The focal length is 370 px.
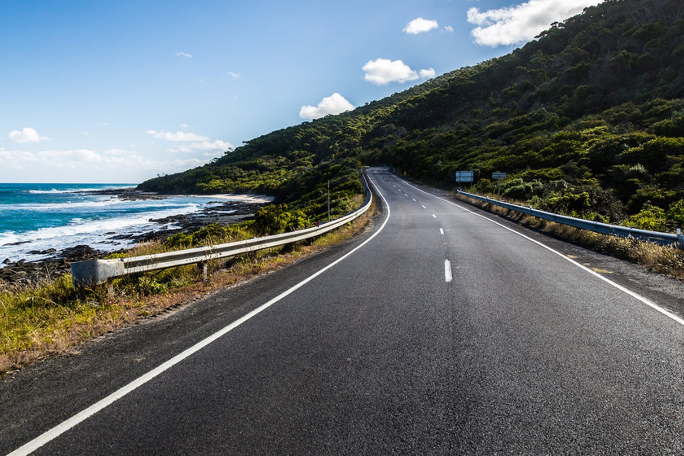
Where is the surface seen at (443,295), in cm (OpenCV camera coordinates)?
(174, 114, 652)

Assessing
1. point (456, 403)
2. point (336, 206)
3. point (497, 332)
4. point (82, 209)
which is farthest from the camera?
point (82, 209)

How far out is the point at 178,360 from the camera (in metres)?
4.03

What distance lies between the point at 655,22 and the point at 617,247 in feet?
229

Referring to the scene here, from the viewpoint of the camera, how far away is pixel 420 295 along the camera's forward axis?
649cm

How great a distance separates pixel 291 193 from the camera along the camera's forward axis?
197ft

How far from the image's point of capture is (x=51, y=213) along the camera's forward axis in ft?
157

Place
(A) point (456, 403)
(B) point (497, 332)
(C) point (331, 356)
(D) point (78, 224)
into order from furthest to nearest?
(D) point (78, 224), (B) point (497, 332), (C) point (331, 356), (A) point (456, 403)

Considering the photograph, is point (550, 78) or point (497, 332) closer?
point (497, 332)

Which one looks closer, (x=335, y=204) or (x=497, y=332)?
(x=497, y=332)

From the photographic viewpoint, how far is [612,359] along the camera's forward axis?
13.4 ft

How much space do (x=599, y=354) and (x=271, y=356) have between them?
3.61 metres

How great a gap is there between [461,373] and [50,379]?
3.99 meters

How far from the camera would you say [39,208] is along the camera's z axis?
56174mm

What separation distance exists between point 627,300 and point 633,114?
43710mm

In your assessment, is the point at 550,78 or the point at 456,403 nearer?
the point at 456,403

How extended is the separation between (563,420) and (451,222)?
54.3 ft

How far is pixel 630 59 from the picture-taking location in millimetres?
53131

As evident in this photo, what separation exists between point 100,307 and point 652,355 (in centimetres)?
725

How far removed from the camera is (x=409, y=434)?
2781mm

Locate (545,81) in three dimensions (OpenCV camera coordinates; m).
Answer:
(38.13, -27.56, 69.11)

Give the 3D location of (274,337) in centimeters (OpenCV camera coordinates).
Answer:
(-84, 135, 468)

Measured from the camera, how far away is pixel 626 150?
27481mm
